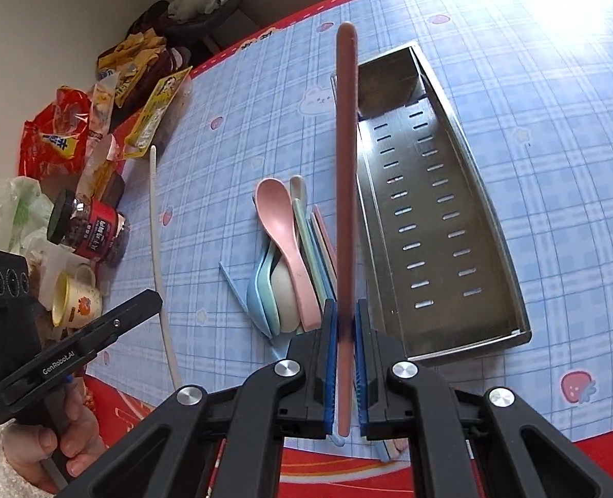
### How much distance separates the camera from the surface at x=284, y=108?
375 mm

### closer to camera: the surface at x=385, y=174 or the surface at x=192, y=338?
the surface at x=385, y=174

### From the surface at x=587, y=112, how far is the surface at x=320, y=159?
277 mm

